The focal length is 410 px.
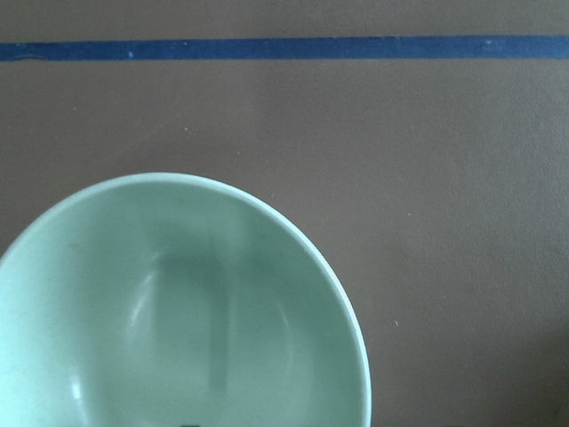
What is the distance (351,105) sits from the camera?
184 millimetres

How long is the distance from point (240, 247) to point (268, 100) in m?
0.07

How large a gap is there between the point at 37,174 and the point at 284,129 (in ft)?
0.41

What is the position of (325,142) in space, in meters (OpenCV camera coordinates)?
(0.018, -0.031, 0.185)

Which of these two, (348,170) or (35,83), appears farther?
(35,83)

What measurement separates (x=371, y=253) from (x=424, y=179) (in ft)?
0.13

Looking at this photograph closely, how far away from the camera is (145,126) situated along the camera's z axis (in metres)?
0.20

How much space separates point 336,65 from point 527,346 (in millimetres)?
144

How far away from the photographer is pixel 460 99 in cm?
17.8

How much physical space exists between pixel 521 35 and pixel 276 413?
7.62 inches

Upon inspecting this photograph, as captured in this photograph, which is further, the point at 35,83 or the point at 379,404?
the point at 35,83

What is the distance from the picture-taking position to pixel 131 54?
7.93 inches

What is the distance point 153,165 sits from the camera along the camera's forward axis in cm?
19.5

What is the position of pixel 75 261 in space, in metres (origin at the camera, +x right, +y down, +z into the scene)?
(-0.087, 0.020, 0.170)

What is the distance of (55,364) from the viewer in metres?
0.17

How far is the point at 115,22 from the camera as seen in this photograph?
204 mm

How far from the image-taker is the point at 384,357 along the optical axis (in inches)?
6.85

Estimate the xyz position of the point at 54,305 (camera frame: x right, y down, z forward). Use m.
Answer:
(-0.096, 0.039, 0.171)

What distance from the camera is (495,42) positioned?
6.99 inches

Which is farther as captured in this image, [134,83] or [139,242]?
[134,83]

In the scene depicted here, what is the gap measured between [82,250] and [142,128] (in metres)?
0.06
